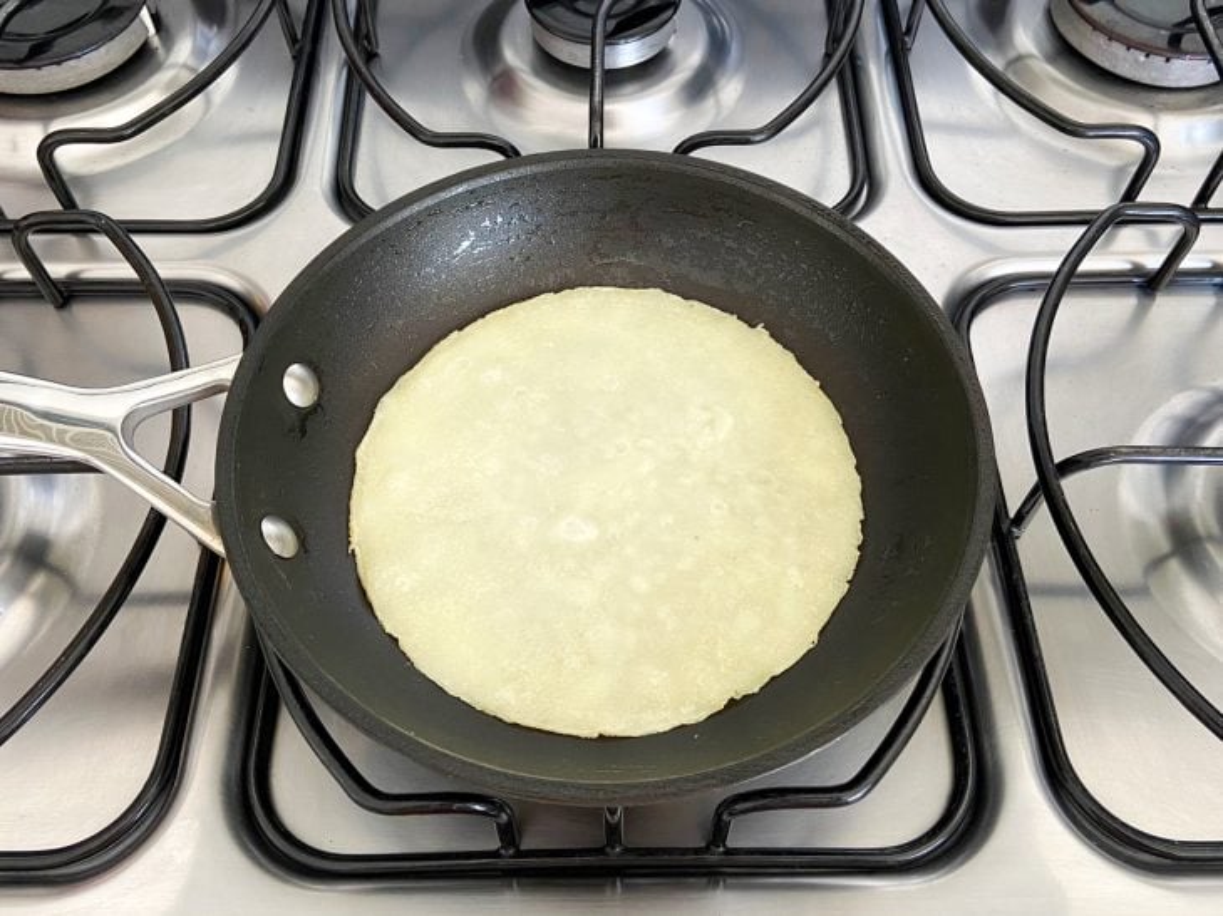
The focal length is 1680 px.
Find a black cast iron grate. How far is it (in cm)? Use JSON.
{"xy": [615, 848], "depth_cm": 52.5}
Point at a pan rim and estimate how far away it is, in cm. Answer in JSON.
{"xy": [610, 786], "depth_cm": 49.3}
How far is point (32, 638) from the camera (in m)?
0.579
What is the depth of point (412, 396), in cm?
64.2
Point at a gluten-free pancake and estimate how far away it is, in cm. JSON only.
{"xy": [607, 509], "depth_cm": 61.1}
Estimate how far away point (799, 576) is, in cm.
59.1
